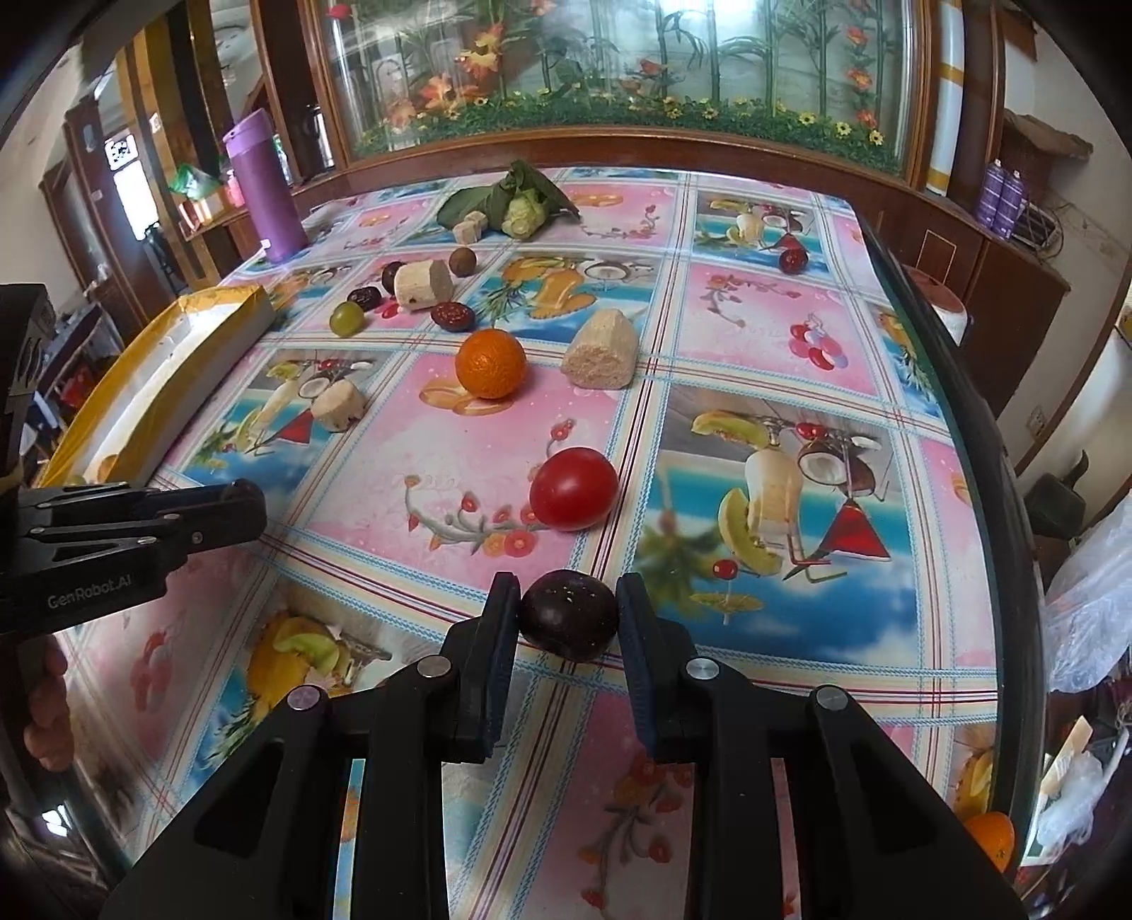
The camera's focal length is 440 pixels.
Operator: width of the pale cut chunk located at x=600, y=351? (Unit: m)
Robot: Close to 0.033 m.
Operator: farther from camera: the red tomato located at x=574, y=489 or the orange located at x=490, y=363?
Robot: the orange
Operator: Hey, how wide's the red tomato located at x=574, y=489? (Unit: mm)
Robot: I'd put it at 32 mm.
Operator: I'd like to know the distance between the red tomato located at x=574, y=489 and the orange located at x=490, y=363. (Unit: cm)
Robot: Close to 8.2 cm.
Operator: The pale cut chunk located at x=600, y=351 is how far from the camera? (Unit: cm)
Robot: It's 19.1 cm away.
